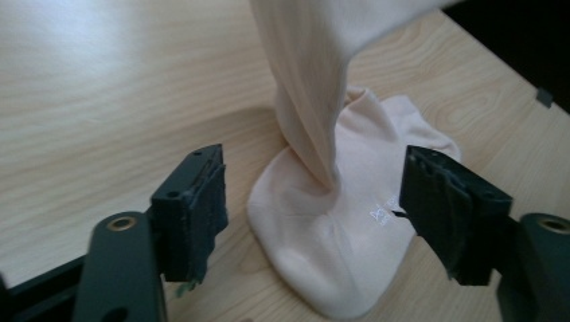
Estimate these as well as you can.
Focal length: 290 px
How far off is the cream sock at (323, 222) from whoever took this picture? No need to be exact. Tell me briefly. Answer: Close to 0.15 m.
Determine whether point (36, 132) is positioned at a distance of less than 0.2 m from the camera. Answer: Yes
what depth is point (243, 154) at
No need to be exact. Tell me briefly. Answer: About 0.16 m from the camera.
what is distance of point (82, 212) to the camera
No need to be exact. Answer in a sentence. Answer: It's about 0.11 m away.
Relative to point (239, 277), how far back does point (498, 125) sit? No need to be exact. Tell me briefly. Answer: Around 0.18 m deeper.
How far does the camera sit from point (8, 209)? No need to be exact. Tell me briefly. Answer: 0.10 m, roughly.
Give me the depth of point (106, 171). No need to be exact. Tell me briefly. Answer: Maybe 0.13 m.
